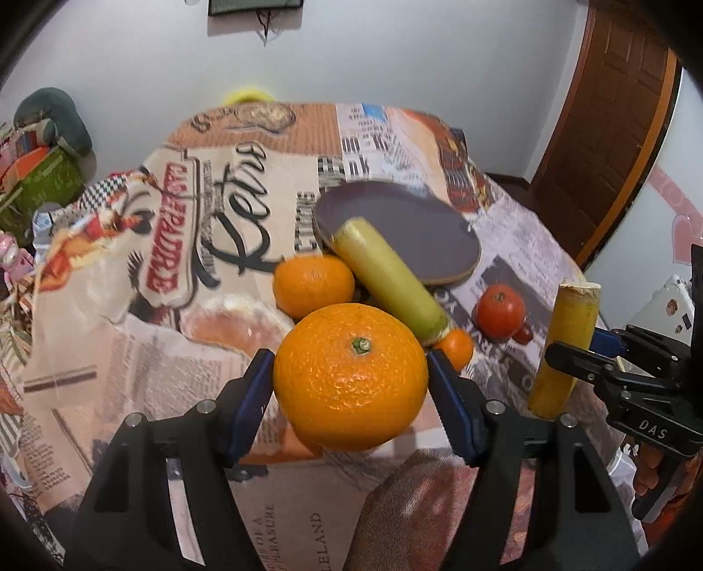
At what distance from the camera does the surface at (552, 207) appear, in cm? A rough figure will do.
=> 167
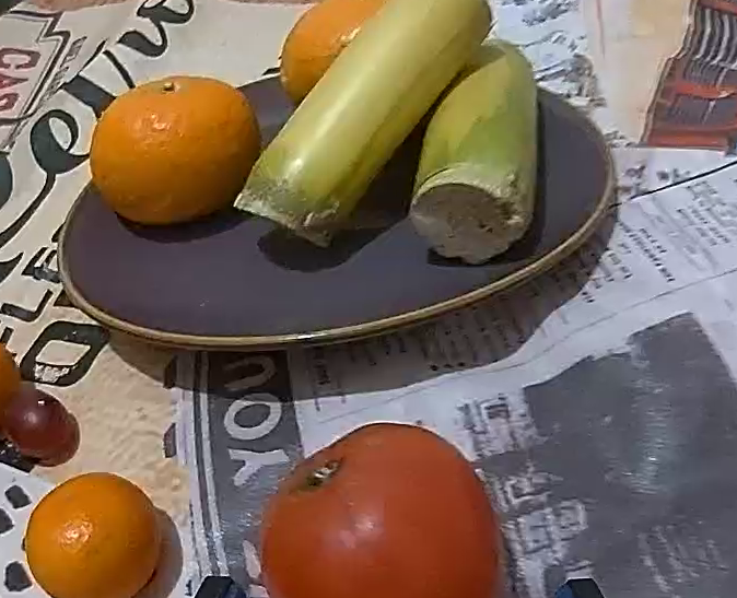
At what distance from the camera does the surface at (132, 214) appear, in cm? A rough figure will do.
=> 23
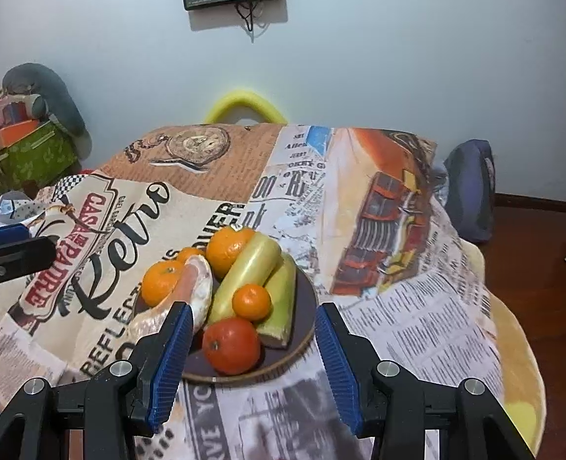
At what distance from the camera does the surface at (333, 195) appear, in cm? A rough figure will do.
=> 45
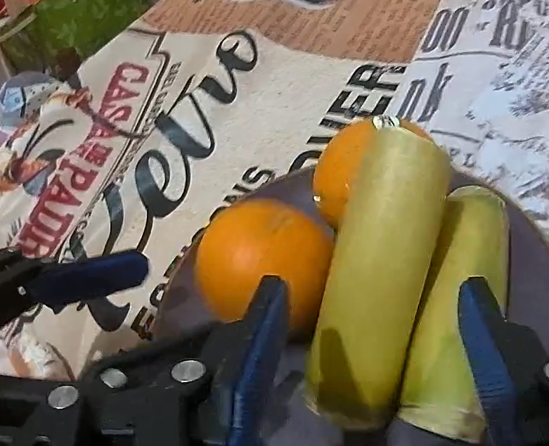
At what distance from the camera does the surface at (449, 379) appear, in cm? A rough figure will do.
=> 13
